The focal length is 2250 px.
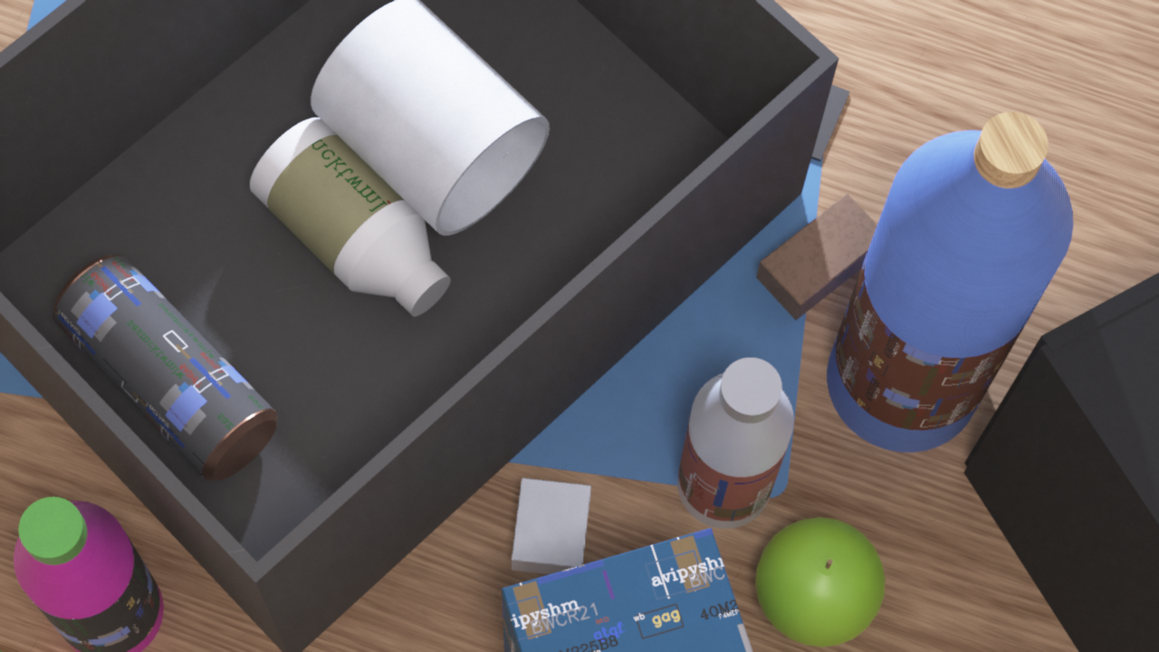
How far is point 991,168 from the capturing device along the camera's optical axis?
98.9 centimetres

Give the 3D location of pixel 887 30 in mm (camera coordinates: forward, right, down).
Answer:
(1360, 187, -179)

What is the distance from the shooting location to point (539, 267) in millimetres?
1296

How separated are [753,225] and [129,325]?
355 millimetres

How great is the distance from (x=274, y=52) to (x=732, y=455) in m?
0.403

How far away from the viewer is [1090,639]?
119.9 centimetres

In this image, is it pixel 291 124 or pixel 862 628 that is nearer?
pixel 862 628

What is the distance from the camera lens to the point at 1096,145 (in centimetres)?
133.5

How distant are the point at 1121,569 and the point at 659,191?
36.0 cm

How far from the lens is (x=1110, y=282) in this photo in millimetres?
1304

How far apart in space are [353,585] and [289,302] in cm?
18.2

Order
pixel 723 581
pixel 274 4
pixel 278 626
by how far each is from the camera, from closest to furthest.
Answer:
1. pixel 723 581
2. pixel 278 626
3. pixel 274 4

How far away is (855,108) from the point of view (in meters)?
1.341

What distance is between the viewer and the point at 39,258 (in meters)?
1.291

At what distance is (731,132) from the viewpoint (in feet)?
4.323

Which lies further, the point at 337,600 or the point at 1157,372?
the point at 337,600

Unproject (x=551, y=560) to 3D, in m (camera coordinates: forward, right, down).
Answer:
(1.214, -0.015, 0.126)
